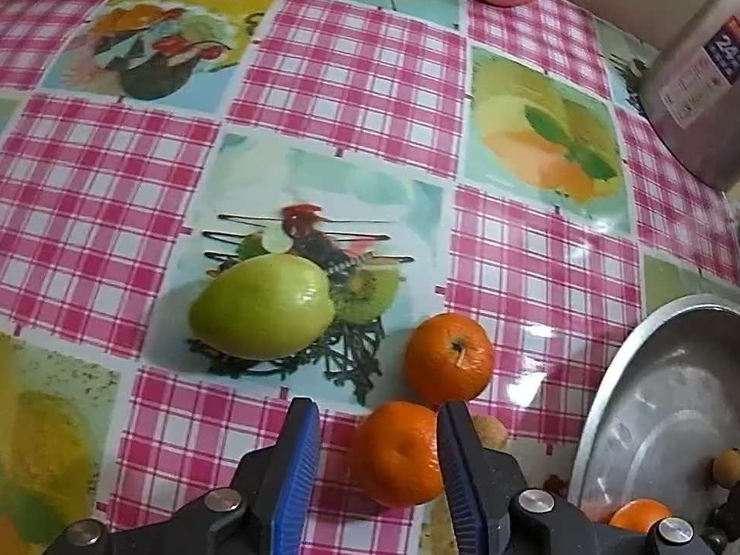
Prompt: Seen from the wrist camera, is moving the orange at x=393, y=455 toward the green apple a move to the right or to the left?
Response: Left

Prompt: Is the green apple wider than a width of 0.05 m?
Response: No

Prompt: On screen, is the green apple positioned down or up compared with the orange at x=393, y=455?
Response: Up

